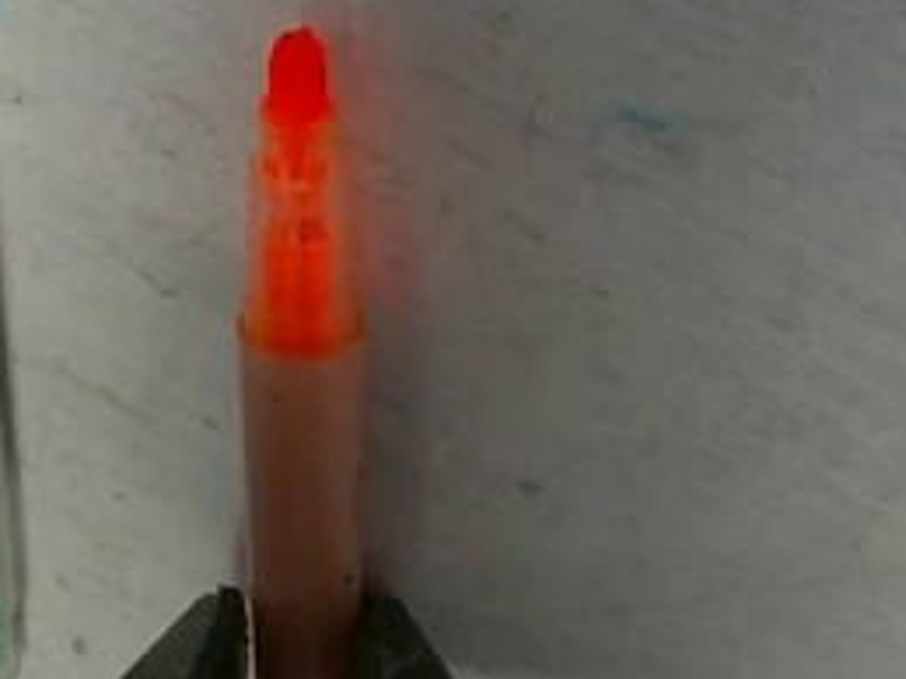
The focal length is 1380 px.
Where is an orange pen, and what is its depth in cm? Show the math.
Location: (299, 316)
Opposite edges: (246, 455), (358, 455)
Size in the image = 358 - 246 = 112 px
Real size ≈ 1.0 cm
Depth = focal length * real size / size in the image = 1380 * 1.0 / 112 = 12.3 cm
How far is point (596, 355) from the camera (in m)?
0.116
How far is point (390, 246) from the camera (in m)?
0.116
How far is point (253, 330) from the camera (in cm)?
12.0
